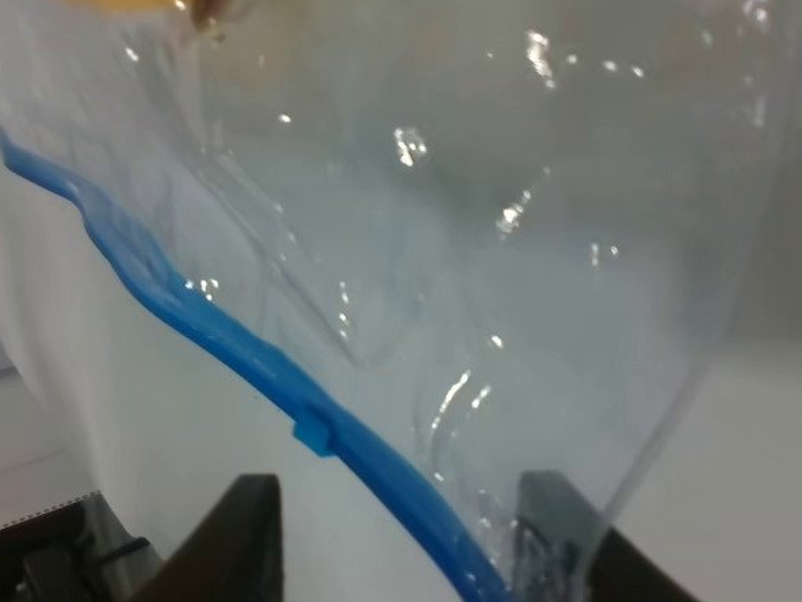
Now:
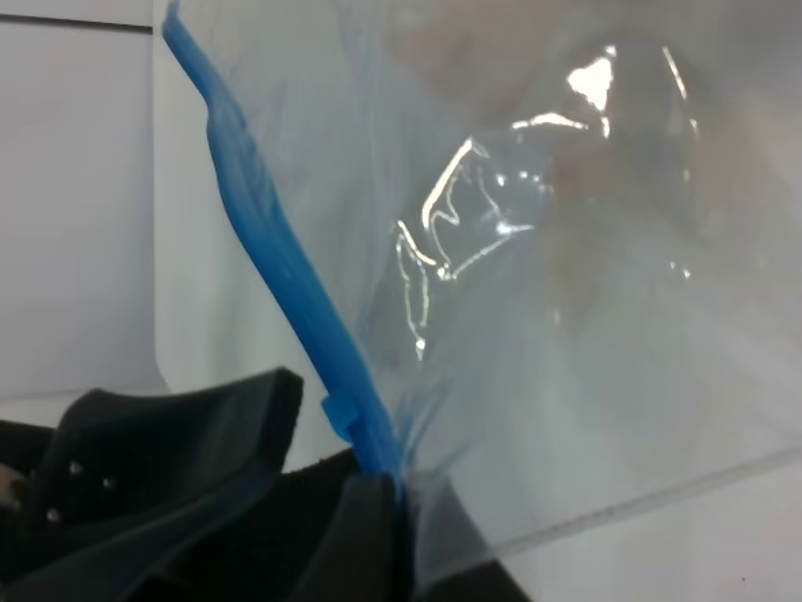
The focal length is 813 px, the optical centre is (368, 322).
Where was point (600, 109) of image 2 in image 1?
out of view
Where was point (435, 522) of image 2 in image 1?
on the gripper
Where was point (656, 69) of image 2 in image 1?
out of view
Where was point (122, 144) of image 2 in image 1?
out of view
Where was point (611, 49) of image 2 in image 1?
out of view
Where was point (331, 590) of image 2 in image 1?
on the gripper
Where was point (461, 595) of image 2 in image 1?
on the gripper
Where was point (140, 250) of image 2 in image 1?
out of view
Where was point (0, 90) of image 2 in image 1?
out of view
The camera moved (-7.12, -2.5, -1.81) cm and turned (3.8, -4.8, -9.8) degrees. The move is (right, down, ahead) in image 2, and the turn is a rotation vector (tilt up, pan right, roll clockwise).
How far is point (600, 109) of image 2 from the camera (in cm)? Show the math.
Match in image 1: out of view, so can't triangulate
Depth ≈ 25.5 cm
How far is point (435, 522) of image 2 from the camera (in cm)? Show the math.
Match in image 1: it moves with the camera, so can't triangulate
Depth ≈ 9.9 cm
